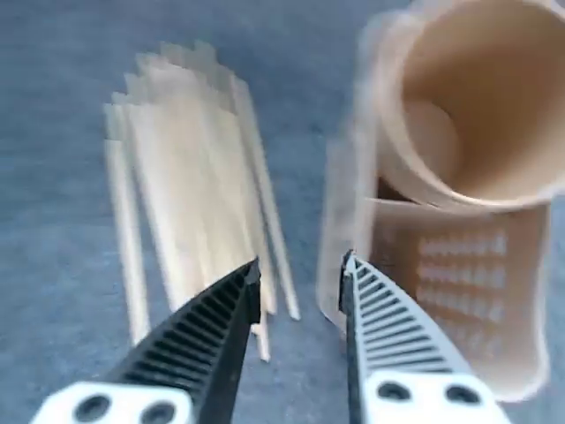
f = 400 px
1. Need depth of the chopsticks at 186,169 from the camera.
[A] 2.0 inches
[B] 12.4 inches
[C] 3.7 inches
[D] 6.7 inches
[B] 12.4 inches
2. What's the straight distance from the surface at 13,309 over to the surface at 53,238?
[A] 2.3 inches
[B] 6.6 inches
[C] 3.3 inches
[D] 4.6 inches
[A] 2.3 inches
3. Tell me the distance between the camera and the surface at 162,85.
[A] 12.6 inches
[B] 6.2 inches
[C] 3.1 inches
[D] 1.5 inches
[A] 12.6 inches
